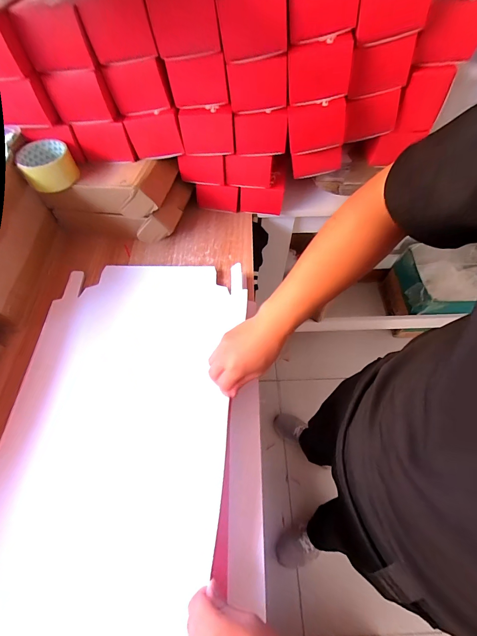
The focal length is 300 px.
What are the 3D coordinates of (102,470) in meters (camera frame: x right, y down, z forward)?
(-0.233, 0.261, 0.514)

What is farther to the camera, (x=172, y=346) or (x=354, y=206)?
(x=172, y=346)

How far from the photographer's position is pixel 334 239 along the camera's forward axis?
34.0cm

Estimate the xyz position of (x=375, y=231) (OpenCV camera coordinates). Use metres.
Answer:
(0.147, -0.093, 0.322)

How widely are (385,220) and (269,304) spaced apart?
0.520ft

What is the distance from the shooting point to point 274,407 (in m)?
1.24

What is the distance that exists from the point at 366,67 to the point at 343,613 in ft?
4.55

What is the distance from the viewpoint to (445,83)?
482 millimetres

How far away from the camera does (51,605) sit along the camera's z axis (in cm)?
39.7

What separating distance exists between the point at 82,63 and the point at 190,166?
0.21m

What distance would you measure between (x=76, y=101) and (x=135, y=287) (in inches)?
11.81

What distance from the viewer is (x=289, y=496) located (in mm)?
1133

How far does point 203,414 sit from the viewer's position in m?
0.57

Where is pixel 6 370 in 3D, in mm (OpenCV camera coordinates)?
(-383, 86, 497)

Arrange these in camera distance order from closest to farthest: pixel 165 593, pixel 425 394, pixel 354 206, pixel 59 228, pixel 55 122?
pixel 425 394 → pixel 354 206 → pixel 165 593 → pixel 55 122 → pixel 59 228

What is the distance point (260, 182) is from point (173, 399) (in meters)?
0.46

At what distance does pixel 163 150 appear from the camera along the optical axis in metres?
0.53

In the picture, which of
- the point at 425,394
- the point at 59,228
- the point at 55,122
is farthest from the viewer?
the point at 59,228

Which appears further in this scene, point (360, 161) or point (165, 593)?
point (360, 161)

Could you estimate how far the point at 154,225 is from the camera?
0.57 metres

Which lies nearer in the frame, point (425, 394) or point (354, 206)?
point (425, 394)

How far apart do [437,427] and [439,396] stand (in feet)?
0.08

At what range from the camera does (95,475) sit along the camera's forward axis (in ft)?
1.67
